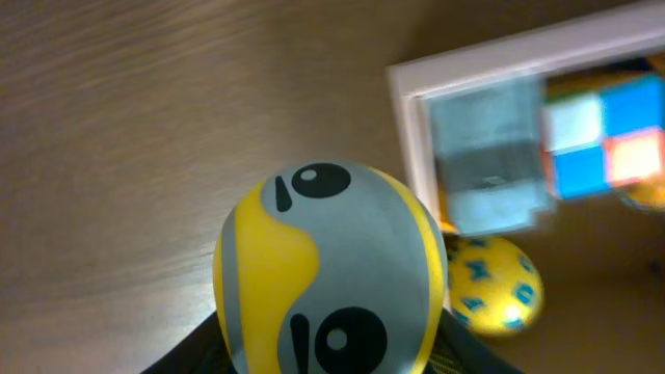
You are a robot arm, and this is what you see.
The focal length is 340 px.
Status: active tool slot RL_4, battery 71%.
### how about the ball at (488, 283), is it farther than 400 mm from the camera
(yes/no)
no

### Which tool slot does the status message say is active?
RL_4

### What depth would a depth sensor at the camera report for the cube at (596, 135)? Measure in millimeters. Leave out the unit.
166

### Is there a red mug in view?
No, there is no red mug in view.

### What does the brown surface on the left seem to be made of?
Wood, by its look

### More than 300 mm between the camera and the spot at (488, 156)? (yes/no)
no

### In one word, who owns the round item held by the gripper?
Unknown

